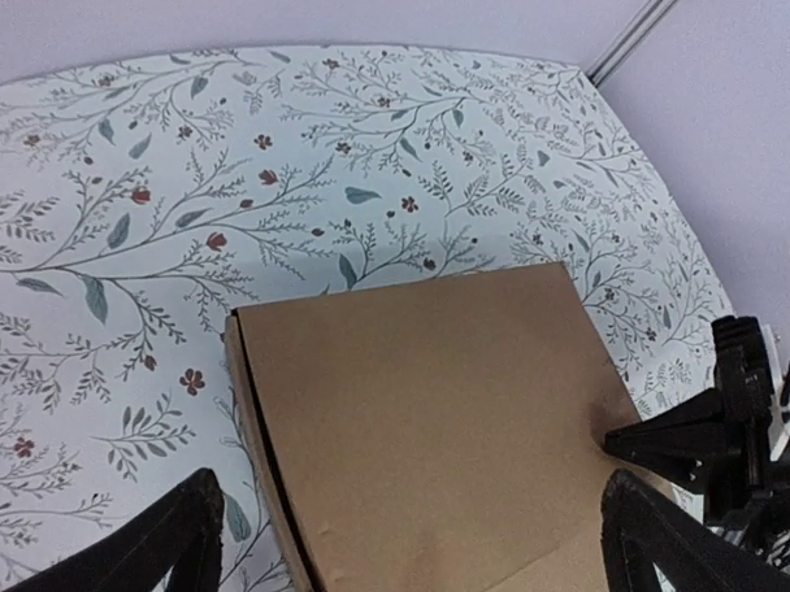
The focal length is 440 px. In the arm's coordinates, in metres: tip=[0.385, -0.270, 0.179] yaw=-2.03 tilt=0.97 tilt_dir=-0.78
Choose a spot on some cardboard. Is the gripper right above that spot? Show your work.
Cardboard: pixel (425, 419)
Spot straight below the gripper: (311, 488)
Gap right in the image ≈ 0.061 m
Gap up in the image ≈ 0.039 m
Image right, in the arm's axes = (cos(yaw), sin(yaw)) = (cos(-2.03), sin(-2.03)) = (-0.443, -0.896)
Image up, in the arm's axes = (-sin(yaw), cos(yaw)) = (0.896, -0.443)
Move = gap right × image right + gap up × image up = 0.061 × (-0.443, -0.896) + 0.039 × (0.896, -0.443) = (0.008, -0.072) m
Goal = tip + move = (0.385, -0.270) + (0.008, -0.072) = (0.393, -0.342) m
Distance to move = √(0.008² + (-0.072)²) = 0.072 m
Lined up (within 0.02 m)? 0.072 ≥ 0.02, so no
